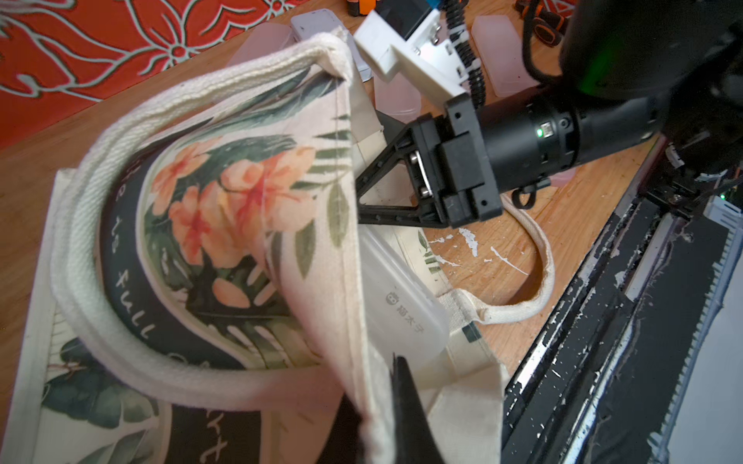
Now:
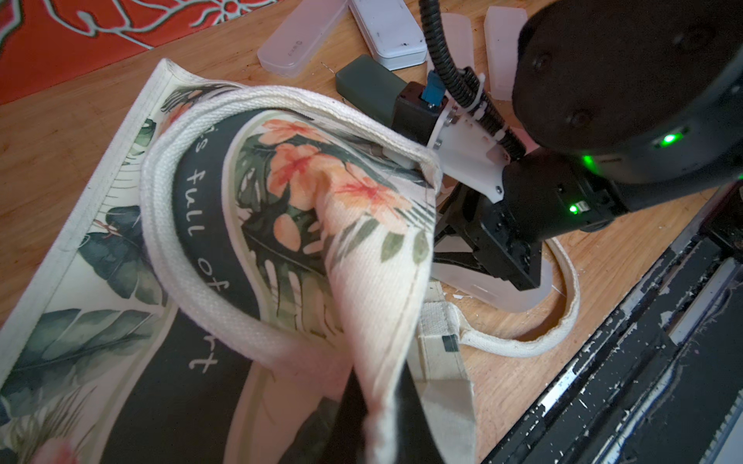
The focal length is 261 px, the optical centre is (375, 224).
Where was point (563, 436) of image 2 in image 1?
[542, 409]
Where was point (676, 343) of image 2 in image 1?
[632, 300]
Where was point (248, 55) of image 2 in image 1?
hidden
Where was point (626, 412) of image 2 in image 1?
[596, 373]
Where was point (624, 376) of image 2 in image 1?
[590, 339]
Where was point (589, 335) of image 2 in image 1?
[554, 306]
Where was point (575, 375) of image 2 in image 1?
[545, 347]
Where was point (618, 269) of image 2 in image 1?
[571, 240]
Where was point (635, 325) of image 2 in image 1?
[594, 289]
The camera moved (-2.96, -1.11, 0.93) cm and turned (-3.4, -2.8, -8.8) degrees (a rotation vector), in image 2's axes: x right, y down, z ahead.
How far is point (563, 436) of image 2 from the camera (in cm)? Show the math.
Match in image 1: (542, 409)
Lens distortion: small, but non-square pixels can throw off triangulation
Estimated depth: about 24.5 cm
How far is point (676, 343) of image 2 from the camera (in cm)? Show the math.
Match in image 1: (632, 300)
Lens distortion: small
Corrected for the turn = (632, 300) rotated by (3.4, 2.8, 8.8) degrees = (638, 327)
Shift in x = 638 - 676 = -38 px
Pixels from centre = 638 - 375 = 263 px
Depth = (focal length * move right - pixels from centre * move ahead) / shift = (261 * (-2.96) - 263 * 0.93) / (-38) = (-772.56 - 244.59) / (-38) = -1017.15 / (-38) = 26.8 cm
